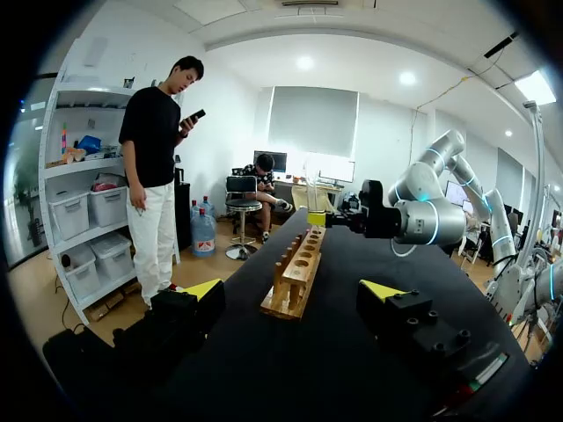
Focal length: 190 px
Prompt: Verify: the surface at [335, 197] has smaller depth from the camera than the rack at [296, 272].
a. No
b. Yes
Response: a

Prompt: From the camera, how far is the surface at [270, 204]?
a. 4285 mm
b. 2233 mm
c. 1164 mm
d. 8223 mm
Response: b

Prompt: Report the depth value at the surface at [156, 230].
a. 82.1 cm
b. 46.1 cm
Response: a

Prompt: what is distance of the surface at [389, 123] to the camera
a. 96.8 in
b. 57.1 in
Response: a

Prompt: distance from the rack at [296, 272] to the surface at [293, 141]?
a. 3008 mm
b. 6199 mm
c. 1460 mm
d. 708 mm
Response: a

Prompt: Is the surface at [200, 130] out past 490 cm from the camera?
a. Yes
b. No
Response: b

